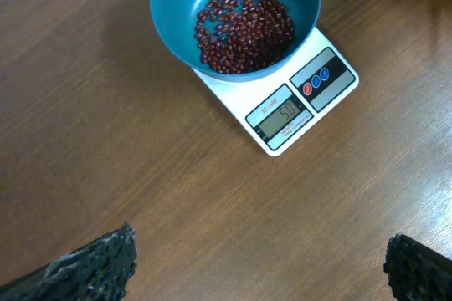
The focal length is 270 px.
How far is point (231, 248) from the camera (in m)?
0.335
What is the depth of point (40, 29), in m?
0.372
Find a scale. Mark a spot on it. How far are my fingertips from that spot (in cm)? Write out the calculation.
Where the fingertips would meet: at (263, 246), depth ≈ 9.5 cm
Scale: at (279, 104), depth ≈ 33.5 cm
Ahead = object depth - fingertip depth = 33.5 - 9.5 = 24.0 cm
Right of the fingertips ≈ 1.7 cm
Down from the fingertips ≈ -9.1 cm
Distance = √(ahead² + right² + down²) = √(24.0² + 1.7² + (-9.1)²) = 25.7 cm
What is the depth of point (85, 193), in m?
0.345
